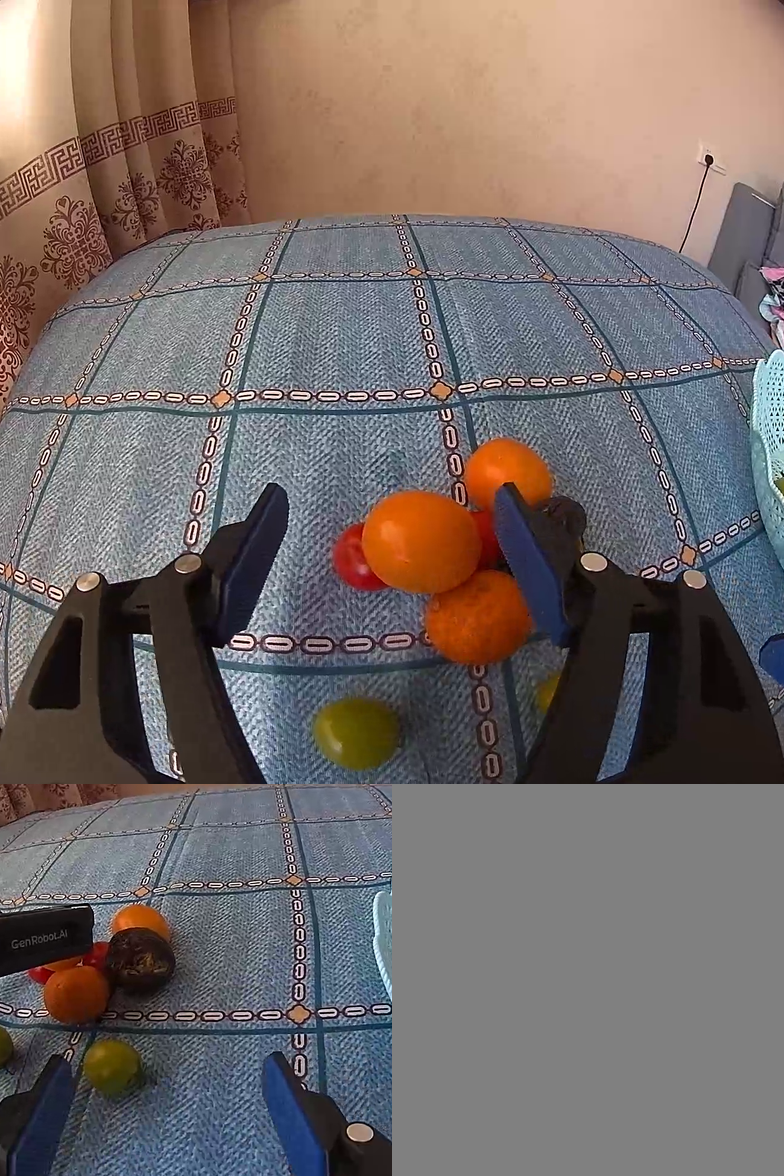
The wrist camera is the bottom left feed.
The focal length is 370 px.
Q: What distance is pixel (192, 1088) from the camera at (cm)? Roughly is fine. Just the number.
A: 18
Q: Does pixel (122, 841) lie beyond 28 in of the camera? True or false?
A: False
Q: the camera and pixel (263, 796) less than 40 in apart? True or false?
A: True
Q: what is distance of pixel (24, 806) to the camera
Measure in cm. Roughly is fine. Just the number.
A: 67
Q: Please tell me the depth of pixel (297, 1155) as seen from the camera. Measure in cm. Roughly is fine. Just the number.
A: 9
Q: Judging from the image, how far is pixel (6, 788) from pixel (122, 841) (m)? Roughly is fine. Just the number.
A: 0.47
